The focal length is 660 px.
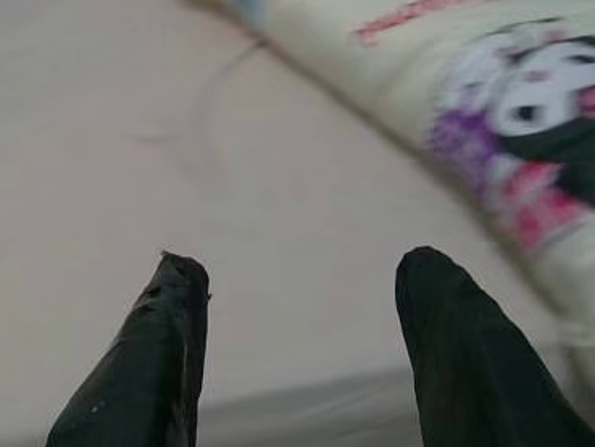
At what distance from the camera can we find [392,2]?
2.169 feet

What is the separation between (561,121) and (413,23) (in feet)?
0.655

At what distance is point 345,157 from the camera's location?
665 mm

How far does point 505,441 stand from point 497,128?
473 mm

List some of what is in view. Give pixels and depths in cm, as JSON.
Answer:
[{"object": "blanket", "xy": [549, 87], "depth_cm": 50.5}]

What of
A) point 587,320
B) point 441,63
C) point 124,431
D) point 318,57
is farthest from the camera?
point 318,57

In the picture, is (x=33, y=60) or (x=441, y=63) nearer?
(x=441, y=63)

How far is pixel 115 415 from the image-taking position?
0.066m

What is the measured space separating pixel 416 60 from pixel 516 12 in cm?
9.3

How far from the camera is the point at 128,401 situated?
68mm

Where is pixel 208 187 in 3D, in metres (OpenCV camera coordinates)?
(-0.090, -0.036, 0.667)

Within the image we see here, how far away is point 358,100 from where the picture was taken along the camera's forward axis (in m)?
0.682

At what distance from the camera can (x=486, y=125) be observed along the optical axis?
52.3cm

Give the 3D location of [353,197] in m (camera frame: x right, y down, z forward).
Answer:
(0.052, -0.024, 0.626)

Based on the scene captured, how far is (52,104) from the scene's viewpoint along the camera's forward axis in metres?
0.813

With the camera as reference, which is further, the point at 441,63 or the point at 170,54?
the point at 170,54

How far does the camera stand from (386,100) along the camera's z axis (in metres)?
0.637

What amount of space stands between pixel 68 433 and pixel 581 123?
47.8 centimetres
